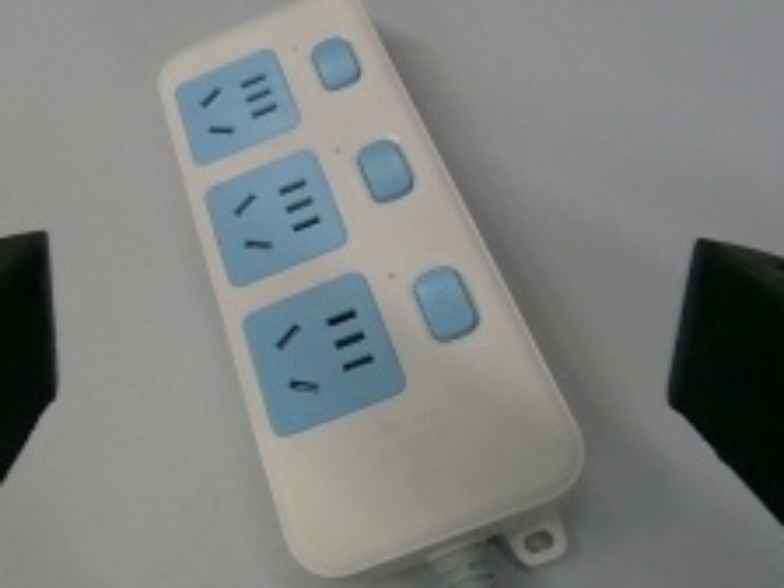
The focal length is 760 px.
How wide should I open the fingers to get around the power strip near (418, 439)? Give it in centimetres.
6.9 centimetres
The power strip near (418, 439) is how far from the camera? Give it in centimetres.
17.3 centimetres
